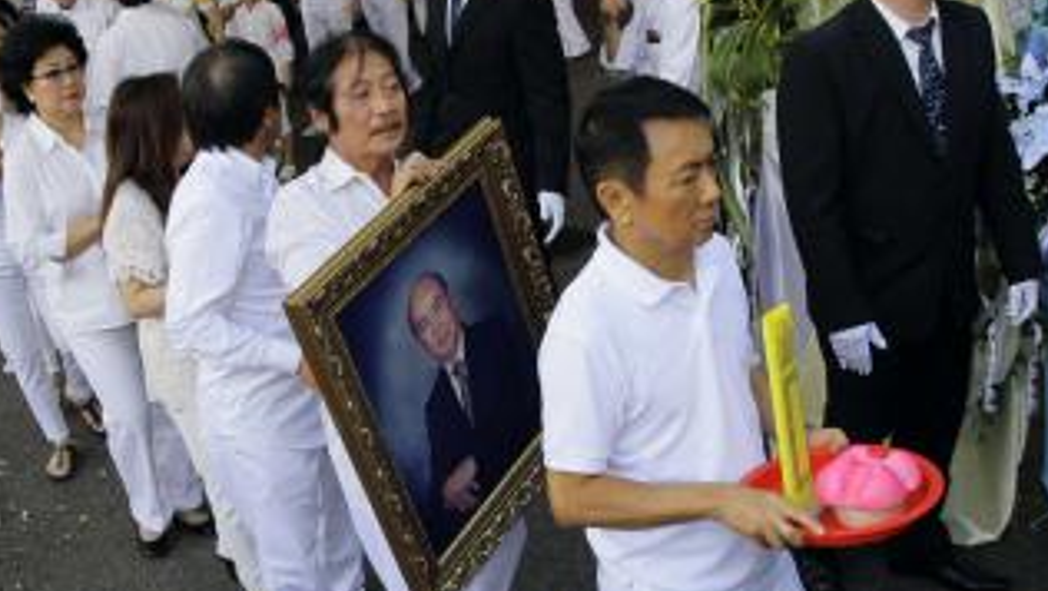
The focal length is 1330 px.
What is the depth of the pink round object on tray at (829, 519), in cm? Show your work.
Opposite edges: (747, 485), (938, 469)
Physical span ≈ 29.2 cm
Span in the image = √((938 - 747)² + (485 - 469)²) = 192 px
Depth = focal length · physical span / span in the image = 1330 · 29.2 / 192 = 202.3 cm
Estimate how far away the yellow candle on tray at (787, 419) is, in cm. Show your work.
Opposite edges: (776, 304), (798, 506)
Physical span ≈ 29.4 cm
Span in the image = √((798 - 776)² + (506 - 304)²) = 203 px
Depth = focal length · physical span / span in the image = 1330 · 29.4 / 203 = 192.6 cm
